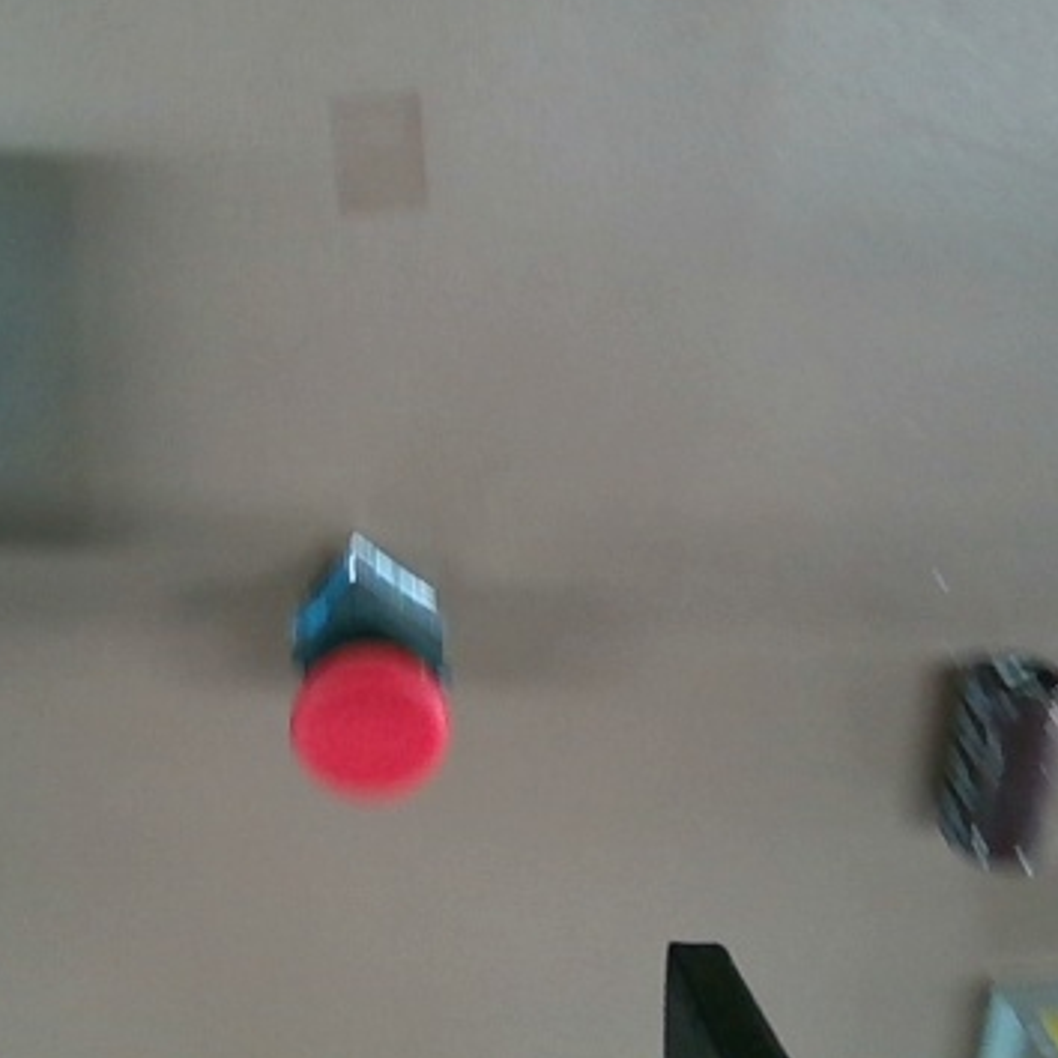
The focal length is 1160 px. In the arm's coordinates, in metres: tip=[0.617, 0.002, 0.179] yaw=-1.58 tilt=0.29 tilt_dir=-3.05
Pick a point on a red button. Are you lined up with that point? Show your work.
Red button: at (372, 706)
Spot straight below the gripper: (347, 518)
Error right in the picture ~ 0.006 m
Error up in the picture ~ -0.020 m
Picture right, in the arm's axes = (cos(yaw), sin(yaw)) = (cos(-1.58), sin(-1.58)) = (-0.009, -1.000)
Picture up, in the arm's axes = (-sin(yaw), cos(yaw)) = (1.000, -0.009)
Move = error right * picture right + error up * picture up = 0.006 * (-0.009, -1.000) + (-0.020) * (1.000, -0.009) = (-0.020, -0.006) m
New position = tip + move = (0.617, 0.002) + (-0.020, -0.006) = (0.597, -0.004) m
Distance to move = sqrt((-0.020)**2 + (-0.006)**2) = 0.021 m
Lined up (within 0.02 m)? 0.021 >= 0.02, so no
